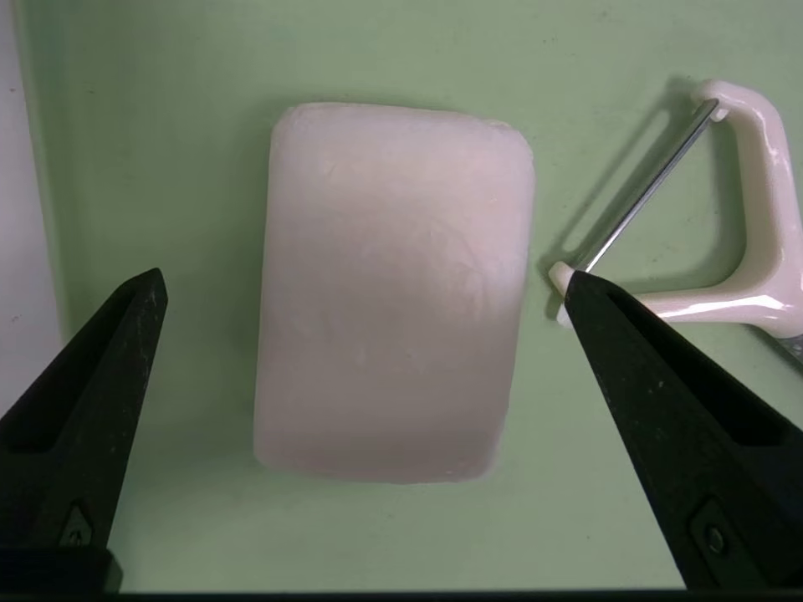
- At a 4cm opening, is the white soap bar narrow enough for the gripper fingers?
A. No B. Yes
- A.
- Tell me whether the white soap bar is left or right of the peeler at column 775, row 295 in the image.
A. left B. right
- A.
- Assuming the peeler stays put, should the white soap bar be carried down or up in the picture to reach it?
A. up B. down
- B.
